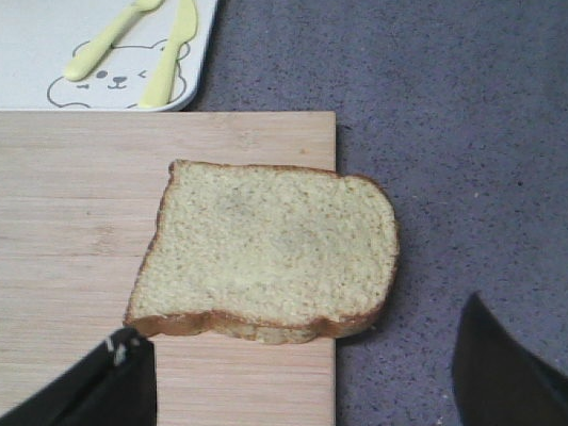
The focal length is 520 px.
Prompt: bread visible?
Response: yes

